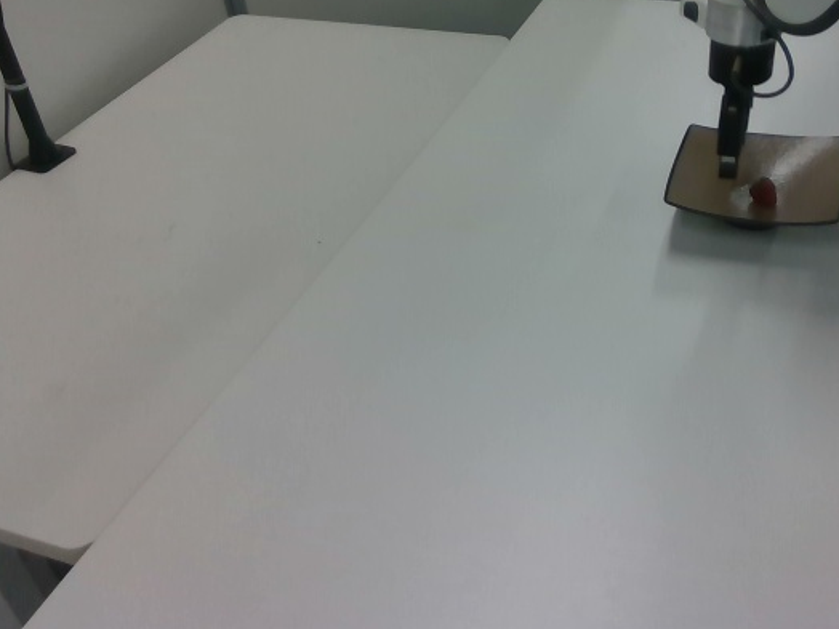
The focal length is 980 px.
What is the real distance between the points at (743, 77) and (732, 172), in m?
0.119
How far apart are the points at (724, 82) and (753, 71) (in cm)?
3.6
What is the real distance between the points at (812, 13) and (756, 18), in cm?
13.2
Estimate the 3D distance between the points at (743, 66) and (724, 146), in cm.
9.6
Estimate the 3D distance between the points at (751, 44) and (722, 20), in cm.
4.3
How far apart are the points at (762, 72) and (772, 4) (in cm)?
17.4
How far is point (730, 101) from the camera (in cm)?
116.0
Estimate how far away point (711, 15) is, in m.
1.119
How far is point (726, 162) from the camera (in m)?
1.191
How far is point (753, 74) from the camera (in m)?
1.136
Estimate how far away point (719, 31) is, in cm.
111.6
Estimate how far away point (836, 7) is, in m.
0.956
